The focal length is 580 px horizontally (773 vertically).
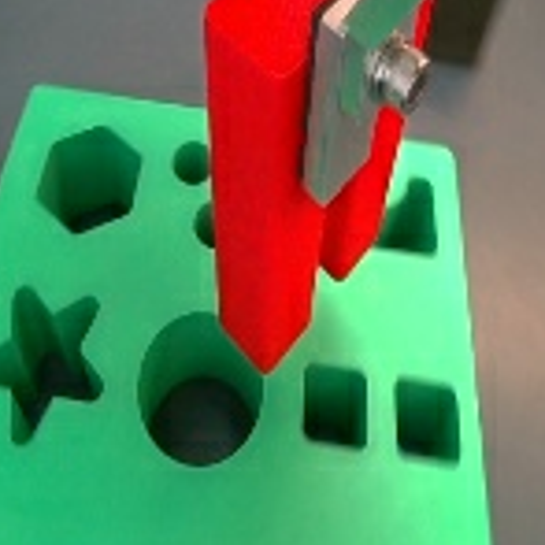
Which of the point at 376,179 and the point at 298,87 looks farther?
the point at 376,179

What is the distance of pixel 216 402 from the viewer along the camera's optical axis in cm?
29.7

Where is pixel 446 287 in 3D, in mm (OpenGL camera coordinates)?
(82, -5, -279)

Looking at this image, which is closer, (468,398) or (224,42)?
(224,42)

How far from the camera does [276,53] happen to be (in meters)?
0.117

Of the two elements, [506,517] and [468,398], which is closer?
[468,398]

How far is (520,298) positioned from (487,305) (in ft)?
0.070

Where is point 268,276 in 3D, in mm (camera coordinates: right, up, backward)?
(-1, -1, -158)

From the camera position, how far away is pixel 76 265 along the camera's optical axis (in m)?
0.266

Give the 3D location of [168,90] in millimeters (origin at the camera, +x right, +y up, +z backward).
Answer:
(-70, 92, -386)

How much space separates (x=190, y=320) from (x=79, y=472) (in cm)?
6.8

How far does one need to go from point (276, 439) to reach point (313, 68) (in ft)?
0.487

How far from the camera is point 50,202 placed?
300 mm

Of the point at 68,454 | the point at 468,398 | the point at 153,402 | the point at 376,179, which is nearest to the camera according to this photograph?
the point at 376,179

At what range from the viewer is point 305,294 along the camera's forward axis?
18.4 centimetres

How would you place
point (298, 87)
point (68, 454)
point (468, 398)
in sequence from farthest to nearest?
point (468, 398), point (68, 454), point (298, 87)

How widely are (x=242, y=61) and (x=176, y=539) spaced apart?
152 mm

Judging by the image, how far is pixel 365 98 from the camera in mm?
110

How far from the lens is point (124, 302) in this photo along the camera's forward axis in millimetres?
260

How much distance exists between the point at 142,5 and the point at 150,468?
0.928ft

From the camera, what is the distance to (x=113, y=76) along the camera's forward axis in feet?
1.268

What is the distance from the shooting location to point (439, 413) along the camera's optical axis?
271 millimetres

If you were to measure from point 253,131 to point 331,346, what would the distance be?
0.474 feet
